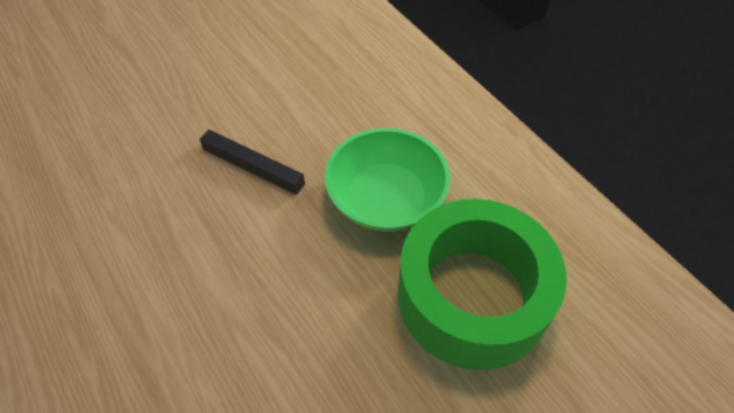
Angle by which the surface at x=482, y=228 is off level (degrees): 90°
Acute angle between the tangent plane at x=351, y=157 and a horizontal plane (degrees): 58°
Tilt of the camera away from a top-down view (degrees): 35°
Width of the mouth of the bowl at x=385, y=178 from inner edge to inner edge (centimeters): 9 cm
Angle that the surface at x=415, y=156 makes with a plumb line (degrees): 34°
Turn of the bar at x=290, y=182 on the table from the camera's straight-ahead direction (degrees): 60°
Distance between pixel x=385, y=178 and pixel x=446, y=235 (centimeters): 9 cm
